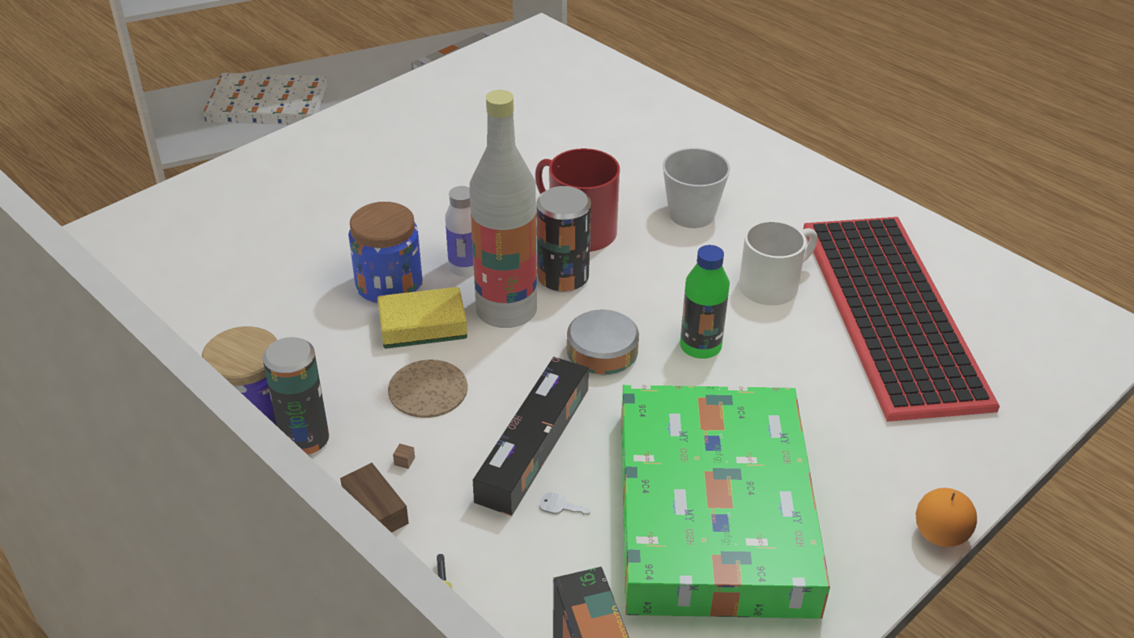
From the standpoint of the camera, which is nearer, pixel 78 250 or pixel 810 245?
pixel 78 250

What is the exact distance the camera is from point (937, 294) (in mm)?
1529

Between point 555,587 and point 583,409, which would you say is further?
point 583,409

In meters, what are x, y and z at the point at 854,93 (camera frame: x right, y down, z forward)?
(0.754, -0.590, 3.219)

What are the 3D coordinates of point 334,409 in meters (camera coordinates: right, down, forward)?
(-0.263, 0.102, 1.391)

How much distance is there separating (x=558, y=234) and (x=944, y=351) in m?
0.477

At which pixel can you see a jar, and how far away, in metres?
(385,250), 1.468 metres

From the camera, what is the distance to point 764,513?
47.91 inches

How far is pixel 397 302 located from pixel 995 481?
71.2cm

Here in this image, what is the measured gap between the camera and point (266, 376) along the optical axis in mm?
1306

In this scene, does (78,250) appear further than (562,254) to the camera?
No

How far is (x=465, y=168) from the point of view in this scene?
1.750m

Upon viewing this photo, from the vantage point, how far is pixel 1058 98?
3209mm

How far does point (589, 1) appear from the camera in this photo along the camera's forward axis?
3.593m

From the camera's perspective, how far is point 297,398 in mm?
1276

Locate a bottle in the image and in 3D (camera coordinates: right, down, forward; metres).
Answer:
(503, 223), at (-0.072, -0.109, 1.391)

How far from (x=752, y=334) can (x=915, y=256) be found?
264mm

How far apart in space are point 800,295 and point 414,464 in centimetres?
54.0

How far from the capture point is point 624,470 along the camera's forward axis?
1278mm
